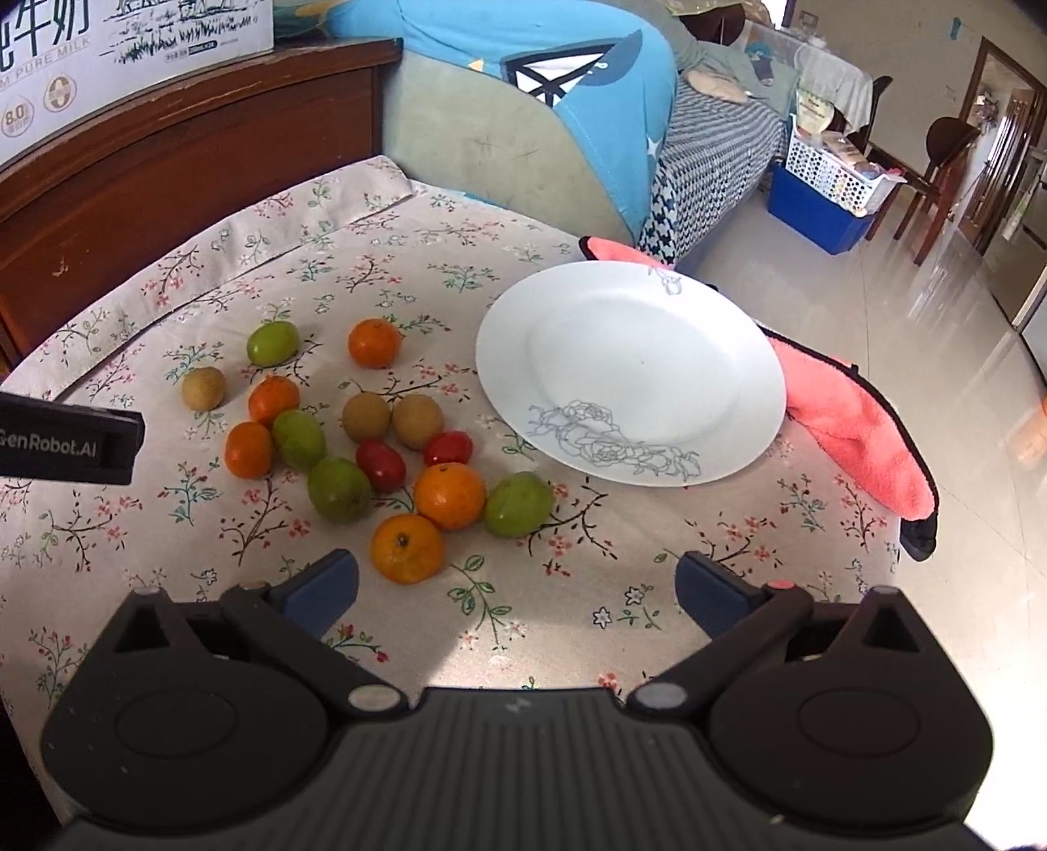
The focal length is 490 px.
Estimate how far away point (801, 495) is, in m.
0.271
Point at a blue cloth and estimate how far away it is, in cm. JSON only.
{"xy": [616, 107], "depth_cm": 34.8}
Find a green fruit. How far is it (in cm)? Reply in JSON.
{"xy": [521, 501], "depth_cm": 21.8}
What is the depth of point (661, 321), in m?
0.336
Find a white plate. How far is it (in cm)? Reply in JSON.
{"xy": [627, 370], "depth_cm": 30.6}
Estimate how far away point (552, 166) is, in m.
0.418
